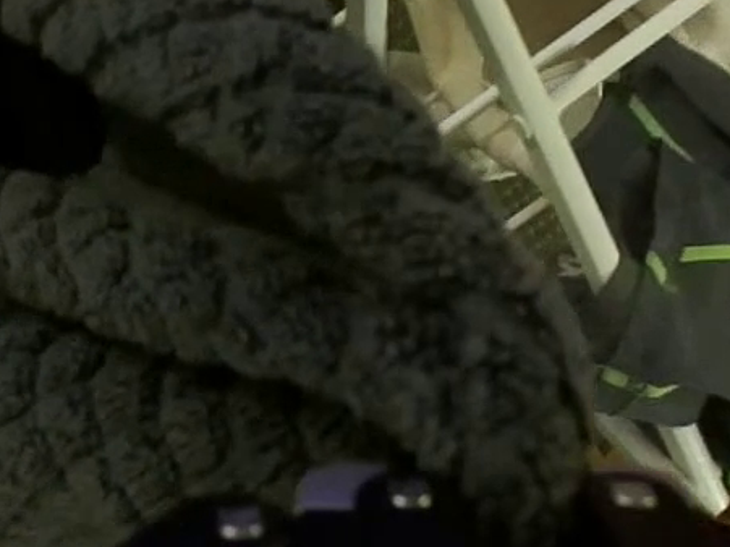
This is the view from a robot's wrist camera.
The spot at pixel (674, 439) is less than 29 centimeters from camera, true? nope
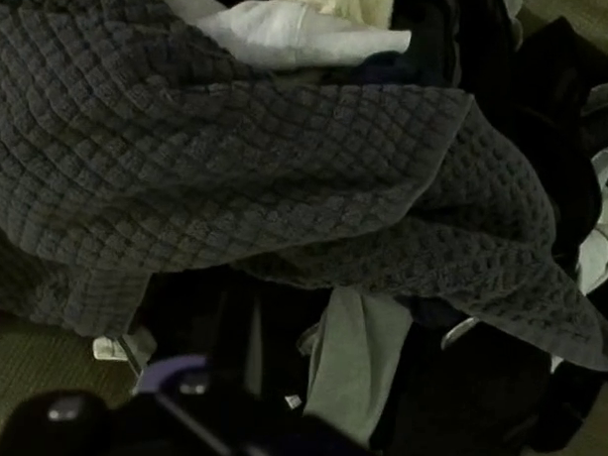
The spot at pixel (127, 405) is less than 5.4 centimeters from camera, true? nope
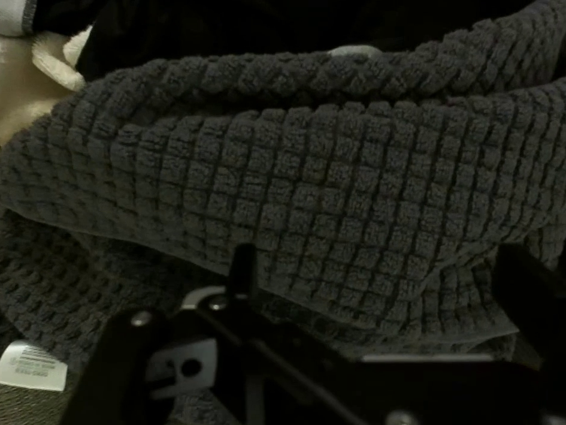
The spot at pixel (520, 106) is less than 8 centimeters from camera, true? nope
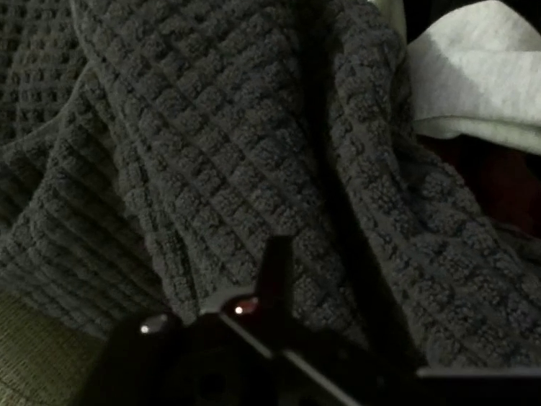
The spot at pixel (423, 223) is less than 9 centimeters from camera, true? nope
